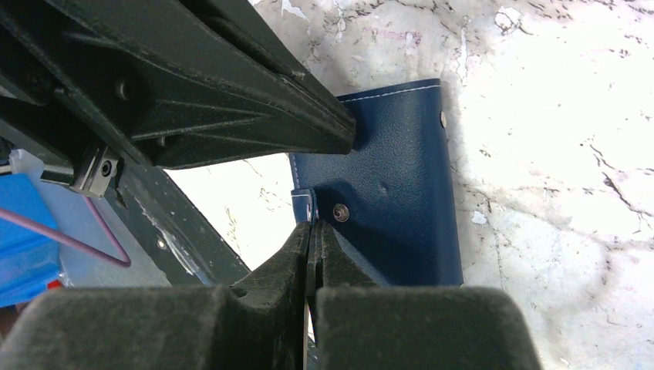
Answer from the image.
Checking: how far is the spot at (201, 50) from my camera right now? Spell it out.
eighty-seven millimetres

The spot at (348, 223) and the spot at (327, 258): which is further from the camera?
the spot at (348, 223)

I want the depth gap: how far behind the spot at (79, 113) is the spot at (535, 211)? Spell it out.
twenty-seven millimetres

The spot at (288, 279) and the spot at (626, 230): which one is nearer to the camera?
the spot at (288, 279)

